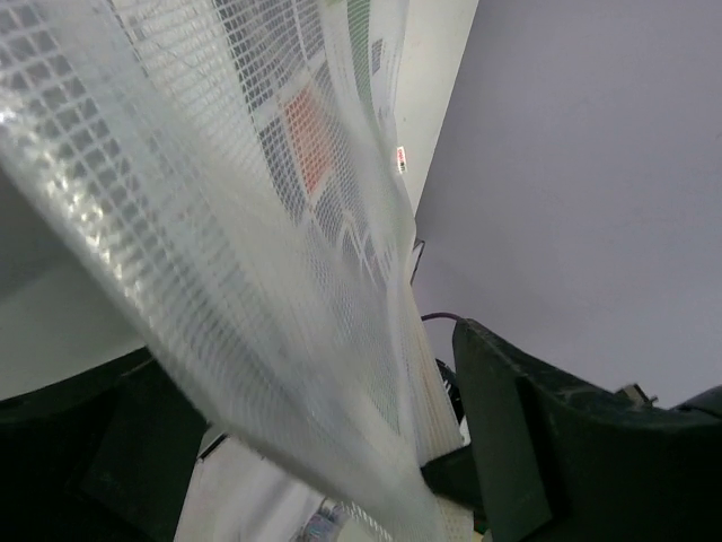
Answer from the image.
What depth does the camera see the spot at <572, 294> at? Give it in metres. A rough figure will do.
~0.63 metres

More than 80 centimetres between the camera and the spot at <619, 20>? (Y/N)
N

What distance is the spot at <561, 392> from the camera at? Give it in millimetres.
~82 millimetres

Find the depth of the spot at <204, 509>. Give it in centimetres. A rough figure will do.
~36 centimetres

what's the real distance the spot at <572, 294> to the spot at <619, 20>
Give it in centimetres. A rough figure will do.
~34 centimetres

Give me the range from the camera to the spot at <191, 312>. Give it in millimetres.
~90 millimetres

